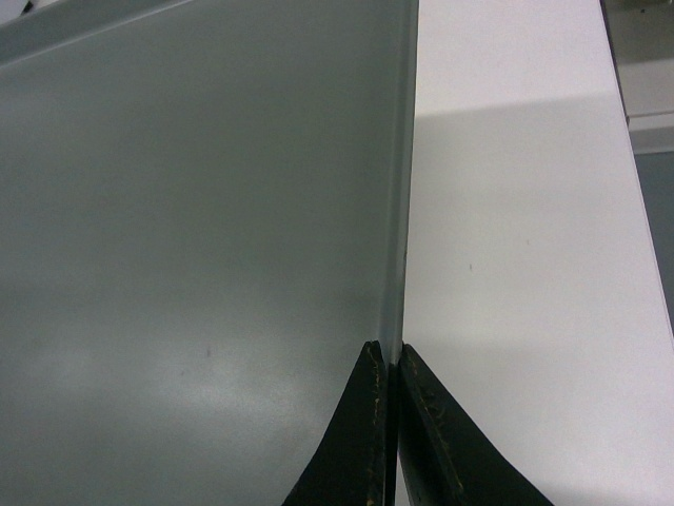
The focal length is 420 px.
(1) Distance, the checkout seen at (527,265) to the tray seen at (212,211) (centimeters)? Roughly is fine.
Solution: 18 cm
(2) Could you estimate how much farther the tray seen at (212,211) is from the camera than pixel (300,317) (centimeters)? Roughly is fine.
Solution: 3 cm
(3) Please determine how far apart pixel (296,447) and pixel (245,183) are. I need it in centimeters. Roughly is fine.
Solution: 9 cm
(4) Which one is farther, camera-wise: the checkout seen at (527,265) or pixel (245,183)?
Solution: the checkout seen at (527,265)
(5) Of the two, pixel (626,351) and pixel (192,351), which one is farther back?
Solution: pixel (626,351)
